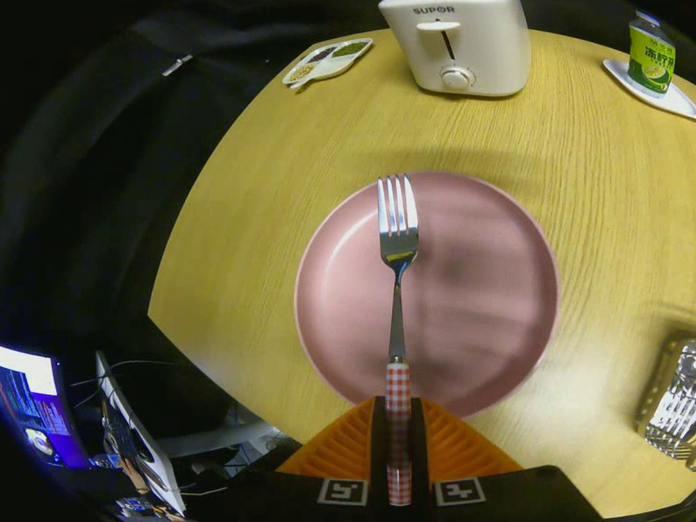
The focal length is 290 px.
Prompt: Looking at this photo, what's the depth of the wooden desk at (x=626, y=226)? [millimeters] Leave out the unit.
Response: 152

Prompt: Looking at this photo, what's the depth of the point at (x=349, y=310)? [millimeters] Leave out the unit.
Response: 238

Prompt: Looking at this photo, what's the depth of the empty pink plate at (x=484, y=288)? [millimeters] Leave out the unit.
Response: 194

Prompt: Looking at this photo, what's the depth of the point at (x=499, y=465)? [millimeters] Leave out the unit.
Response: 62

